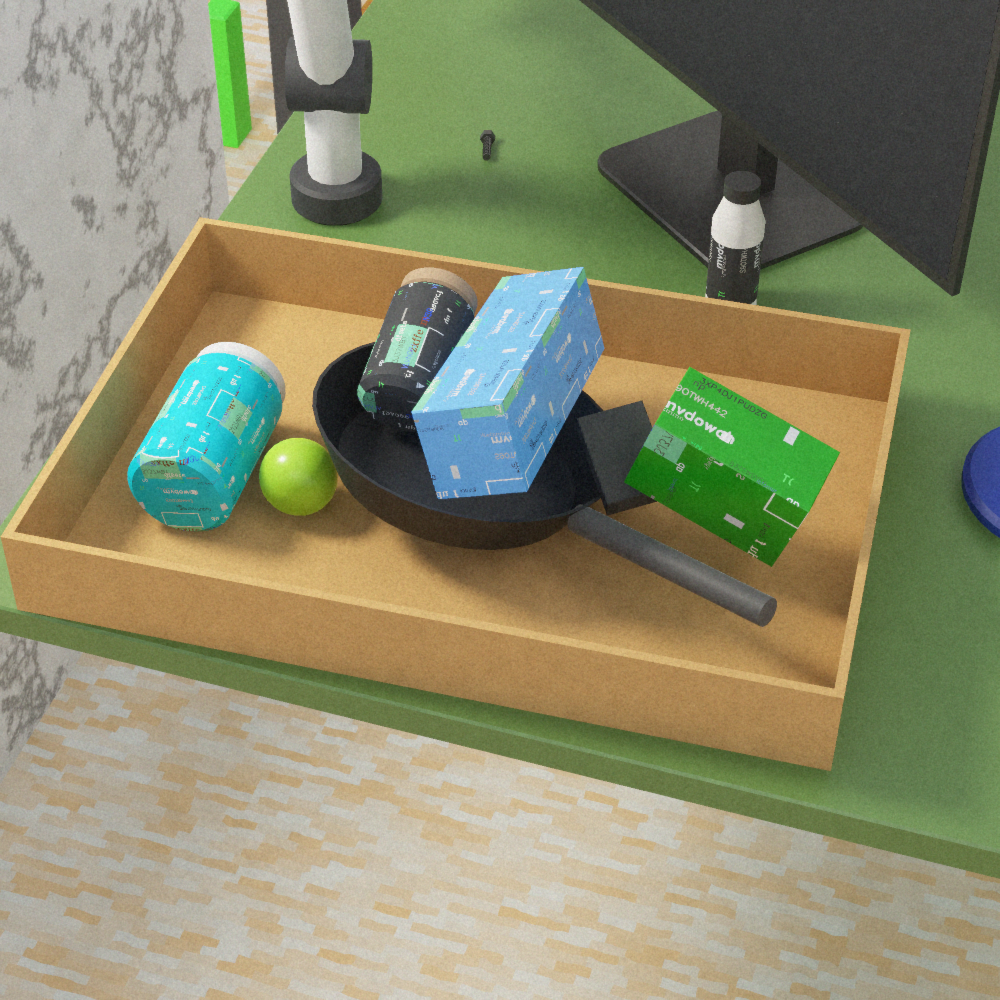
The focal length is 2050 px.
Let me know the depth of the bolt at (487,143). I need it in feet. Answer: 6.3 feet
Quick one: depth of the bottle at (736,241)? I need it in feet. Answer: 5.6 feet
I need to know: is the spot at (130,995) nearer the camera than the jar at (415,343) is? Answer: no
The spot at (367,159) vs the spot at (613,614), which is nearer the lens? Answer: the spot at (613,614)
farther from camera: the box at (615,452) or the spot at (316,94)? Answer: the spot at (316,94)
